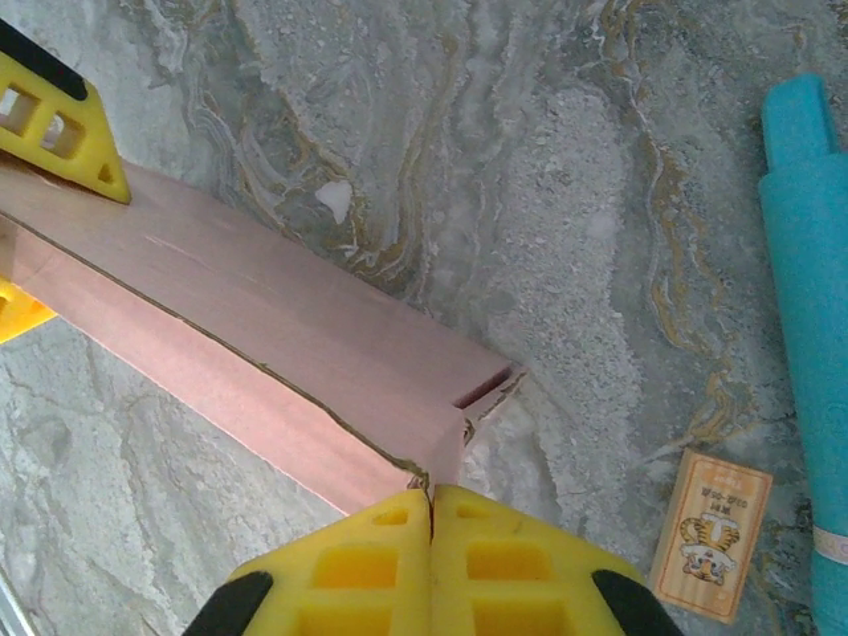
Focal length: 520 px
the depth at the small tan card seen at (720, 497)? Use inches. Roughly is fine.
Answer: About 8 inches.
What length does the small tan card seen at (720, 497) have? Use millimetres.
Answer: About 59 millimetres.
